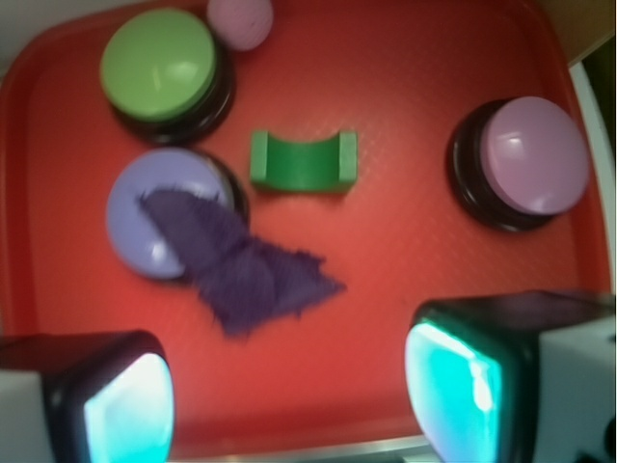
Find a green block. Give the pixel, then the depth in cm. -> (303, 161), 20 centimetres
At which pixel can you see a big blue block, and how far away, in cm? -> Not found.
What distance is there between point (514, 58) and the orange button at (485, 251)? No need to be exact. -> Not found.
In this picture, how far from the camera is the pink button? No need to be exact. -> 17 centimetres.
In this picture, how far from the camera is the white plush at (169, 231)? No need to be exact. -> No white plush in view.
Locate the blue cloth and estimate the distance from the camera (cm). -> (241, 266), 16 centimetres
